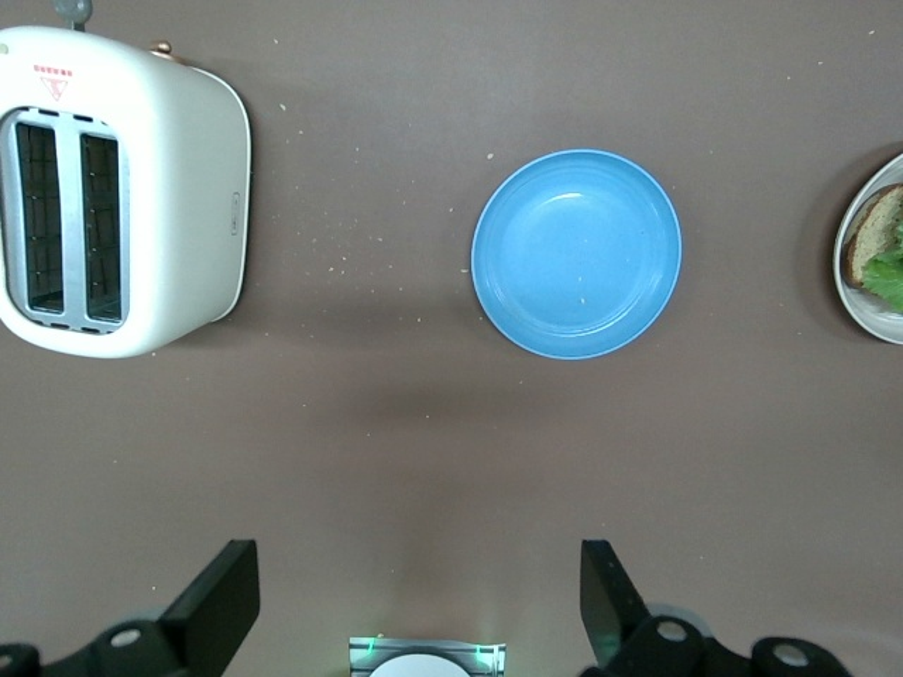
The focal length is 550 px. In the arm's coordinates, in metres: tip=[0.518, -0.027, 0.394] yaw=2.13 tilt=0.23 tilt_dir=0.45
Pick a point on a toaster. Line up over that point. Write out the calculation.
Toaster: at (127, 141)
Going straight down, the gripper lands at: (455, 280)
Error right in the picture ~ -0.210 m
Error up in the picture ~ 0.129 m
Picture right, in the arm's axes = (cos(yaw), sin(yaw)) = (cos(2.13), sin(2.13)) = (-0.531, 0.848)
Picture up, in the arm's axes = (-sin(yaw), cos(yaw)) = (-0.848, -0.531)
Move = error right * picture right + error up * picture up = -0.210 * (-0.531, 0.848) + 0.129 * (-0.848, -0.531) = (0.002, -0.247) m
Goal = tip + move = (0.518, -0.027) + (0.002, -0.247) = (0.520, -0.274) m
Distance to move = sqrt(0.002**2 + (-0.247)**2) = 0.247 m
Lined up to begin with (within 0.02 m)? 0.247 >= 0.02, so no
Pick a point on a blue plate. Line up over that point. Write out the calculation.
Blue plate: at (574, 260)
Going straight down, the gripper lands at: (455, 280)
Error right in the picture ~ 0.117 m
Error up in the picture ~ 0.020 m
Picture right, in the arm's axes = (cos(yaw), sin(yaw)) = (cos(2.13), sin(2.13)) = (-0.531, 0.848)
Picture up, in the arm's axes = (-sin(yaw), cos(yaw)) = (-0.848, -0.531)
Move = error right * picture right + error up * picture up = 0.117 * (-0.531, 0.848) + 0.020 * (-0.848, -0.531) = (-0.079, 0.089) m
Goal = tip + move = (0.518, -0.027) + (-0.079, 0.089) = (0.439, 0.062) m
Distance to move = sqrt((-0.079)**2 + 0.089**2) = 0.119 m
Lined up to begin with (within 0.02 m)? 0.119 >= 0.02, so no
